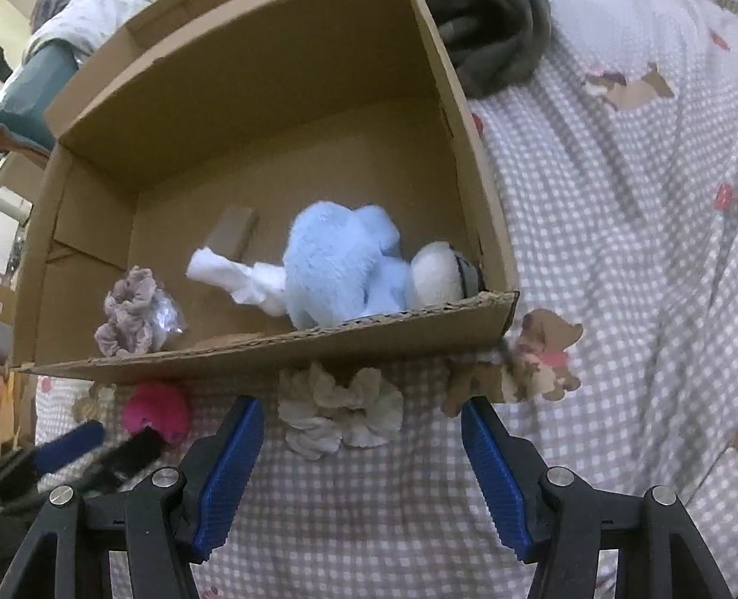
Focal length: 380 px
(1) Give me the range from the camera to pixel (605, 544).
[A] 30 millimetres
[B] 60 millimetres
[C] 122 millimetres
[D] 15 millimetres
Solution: [B]
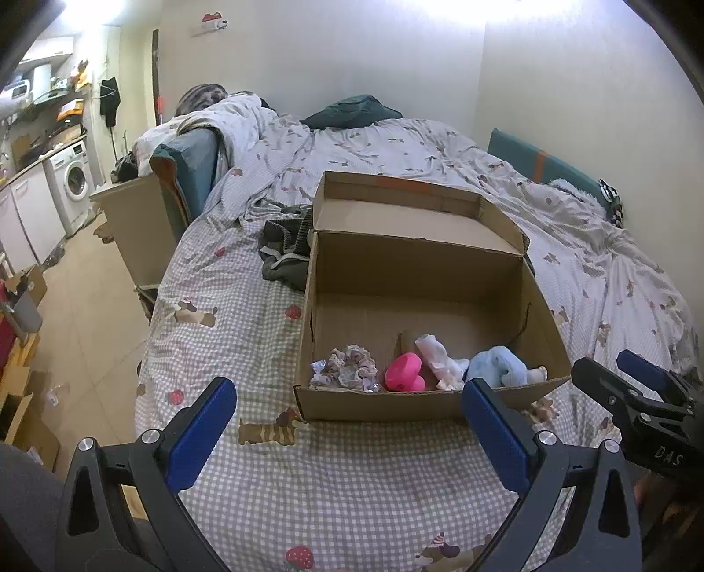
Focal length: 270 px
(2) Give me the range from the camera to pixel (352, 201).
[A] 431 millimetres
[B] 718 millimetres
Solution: [A]
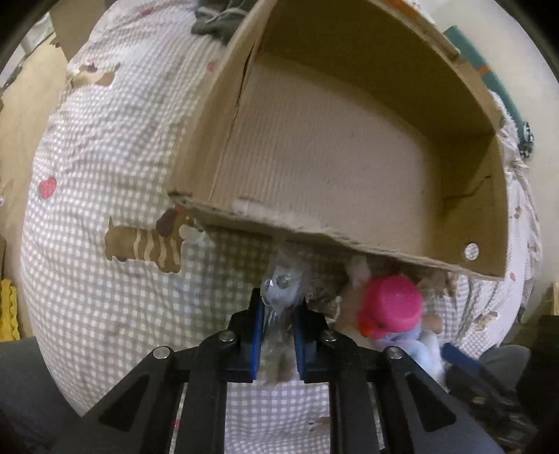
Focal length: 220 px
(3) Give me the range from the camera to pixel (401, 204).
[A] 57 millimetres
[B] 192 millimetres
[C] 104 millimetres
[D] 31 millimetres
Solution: [B]
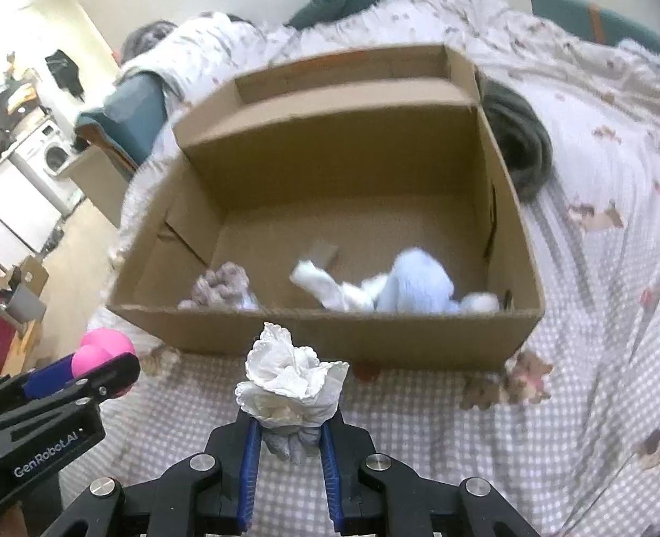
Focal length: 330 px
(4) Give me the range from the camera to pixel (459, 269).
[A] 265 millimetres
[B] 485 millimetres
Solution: [A]
